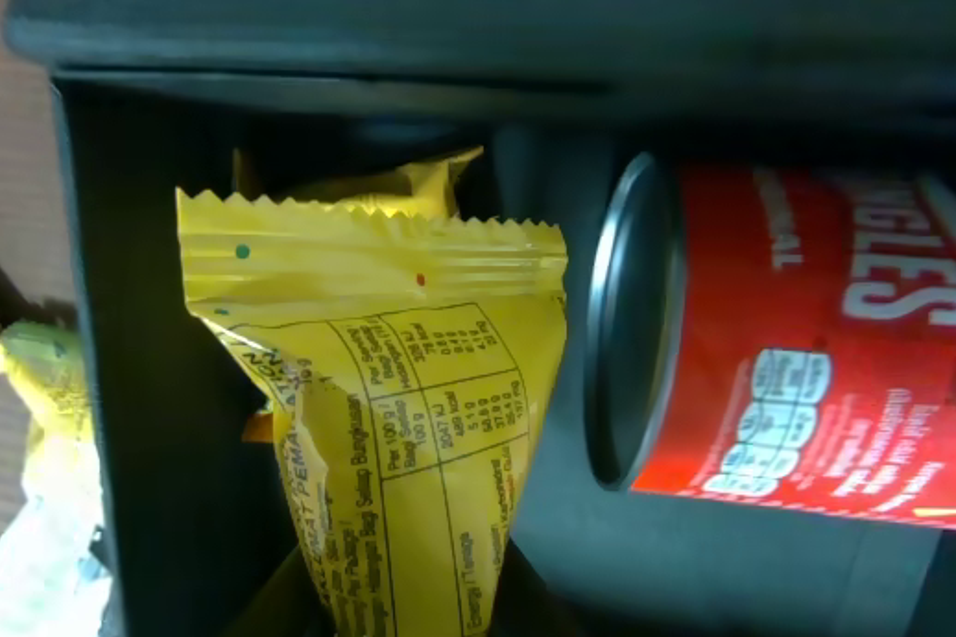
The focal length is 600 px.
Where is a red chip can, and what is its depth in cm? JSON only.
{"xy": [790, 312], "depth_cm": 8.7}
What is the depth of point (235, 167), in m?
0.138
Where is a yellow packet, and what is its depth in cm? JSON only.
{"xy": [384, 316], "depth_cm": 7.6}
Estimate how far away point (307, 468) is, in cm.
6.9
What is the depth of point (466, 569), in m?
0.069
